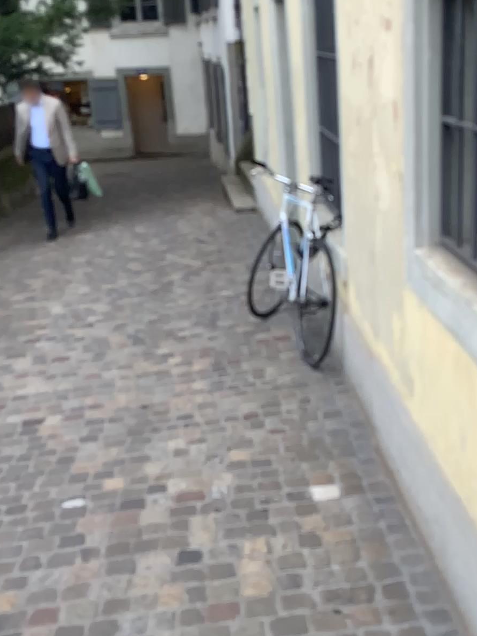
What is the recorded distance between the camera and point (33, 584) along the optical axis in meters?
2.75

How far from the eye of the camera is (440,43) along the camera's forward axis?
2.26m

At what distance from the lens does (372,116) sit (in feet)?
11.5

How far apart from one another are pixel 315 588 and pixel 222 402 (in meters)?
1.61

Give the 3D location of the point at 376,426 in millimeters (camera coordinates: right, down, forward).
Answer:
(584, 461, 3553)

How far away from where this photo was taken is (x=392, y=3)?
110 inches

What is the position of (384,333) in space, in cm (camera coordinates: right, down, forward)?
(59, 7, 340)

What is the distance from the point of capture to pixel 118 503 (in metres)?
3.22

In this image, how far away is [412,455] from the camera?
9.26 feet

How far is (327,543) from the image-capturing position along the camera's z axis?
2.79 meters

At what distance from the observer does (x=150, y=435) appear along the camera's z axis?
151 inches

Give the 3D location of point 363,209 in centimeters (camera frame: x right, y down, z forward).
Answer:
(56, -49, 371)

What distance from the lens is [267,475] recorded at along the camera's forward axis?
3.31m
